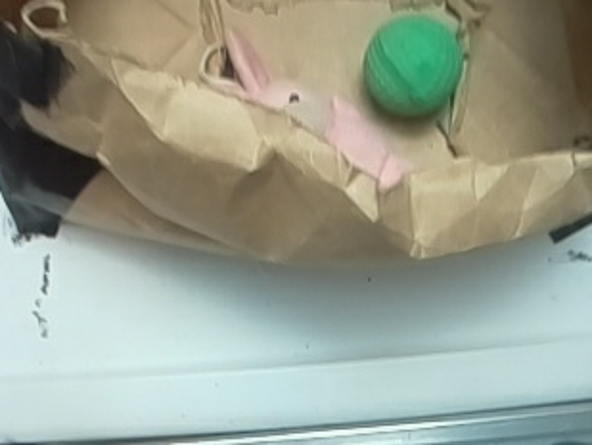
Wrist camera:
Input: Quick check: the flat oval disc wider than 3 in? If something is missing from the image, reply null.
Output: null
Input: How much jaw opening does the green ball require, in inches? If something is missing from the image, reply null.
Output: 1.6
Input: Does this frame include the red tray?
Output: No
